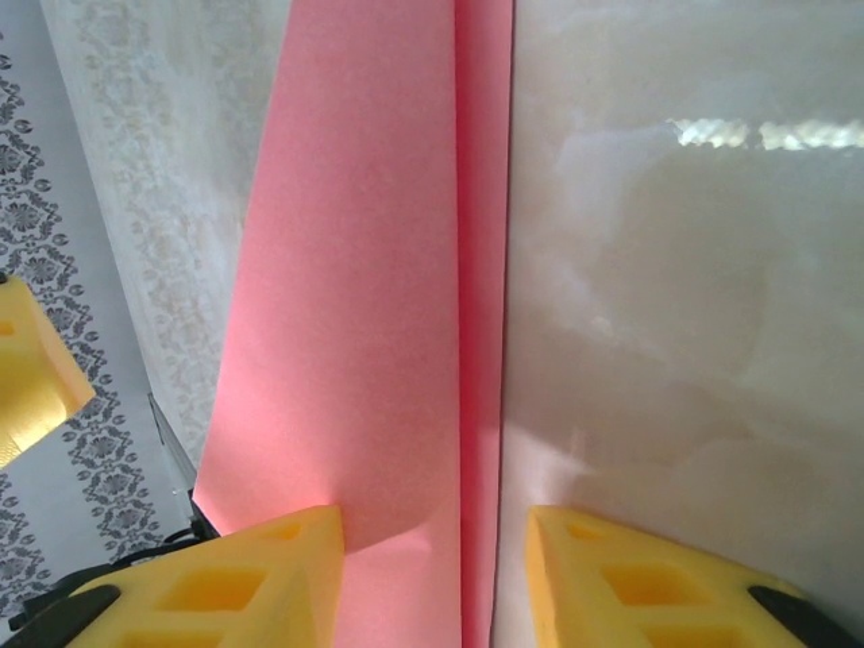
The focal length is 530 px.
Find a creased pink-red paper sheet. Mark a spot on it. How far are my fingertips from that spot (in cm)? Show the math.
Where the fingertips would meet: pixel (436, 530), depth ≈ 9.3 cm
Creased pink-red paper sheet: pixel (367, 300), depth ≈ 8.8 cm
Forward = object depth - fingertip depth = 8.8 - 9.3 = -0.5 cm
Right of the fingertips ≈ -1.1 cm
Down from the fingertips ≈ -4.0 cm
Straight-line distance = √(forward² + right² + down²) = √((-0.5)² + (-1.1)² + (-4.0)²) = 4.2 cm
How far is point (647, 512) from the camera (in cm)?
7.6
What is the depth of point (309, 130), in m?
0.08
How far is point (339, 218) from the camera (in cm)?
8.5
